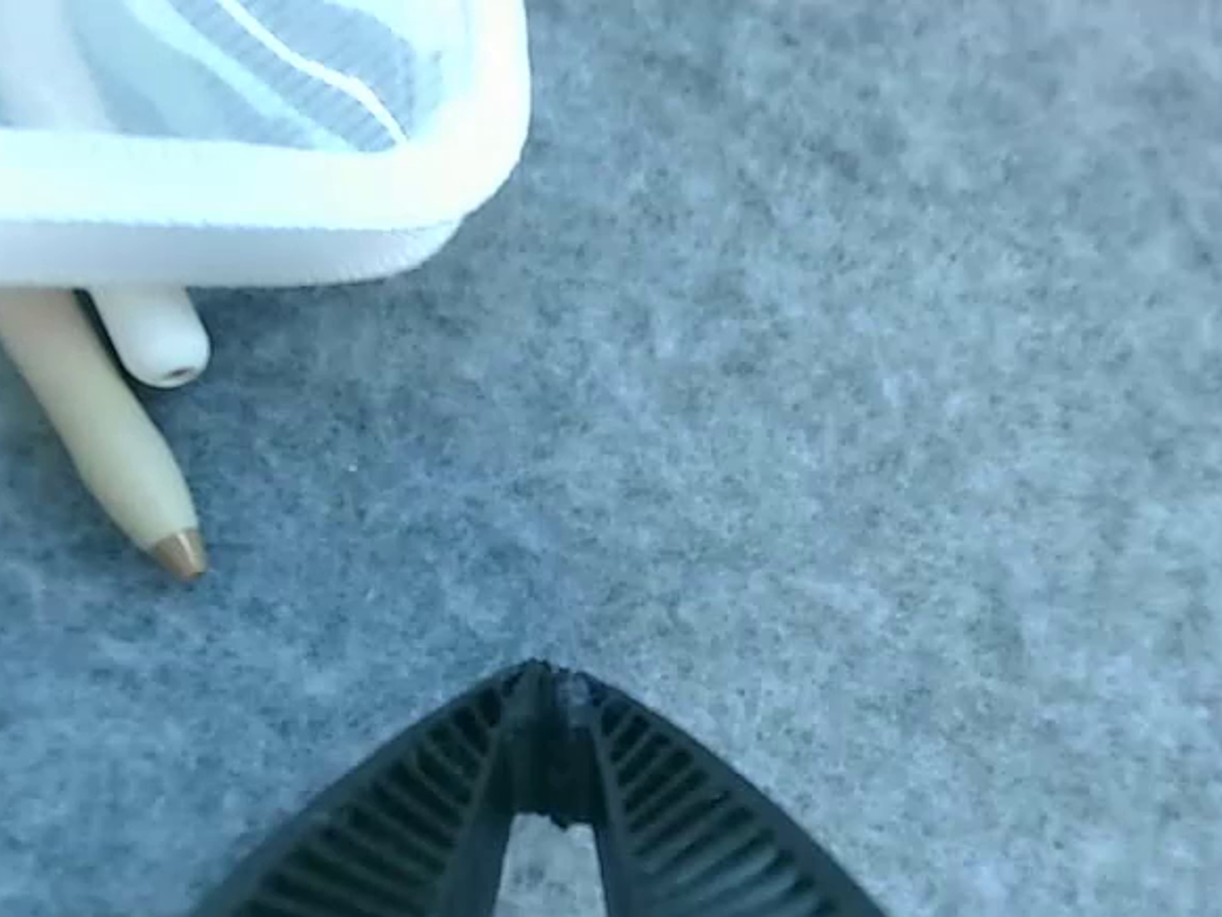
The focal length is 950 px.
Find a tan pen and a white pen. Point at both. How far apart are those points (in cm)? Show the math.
Tan pen: at (99, 432), depth ≈ 12.4 cm
White pen: at (148, 335), depth ≈ 12.5 cm
Gap in the image plane ≈ 1.4 cm
Depth gap = 12.5 - 12.4 = 0.1 cm
Distance = sqrt(gap in the image plane^2 + depth gap^2) = sqrt(1.4^2 + 0.1^2) = 1.4 cm
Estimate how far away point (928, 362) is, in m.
0.147
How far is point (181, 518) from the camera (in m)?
0.124
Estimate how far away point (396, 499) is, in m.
0.134
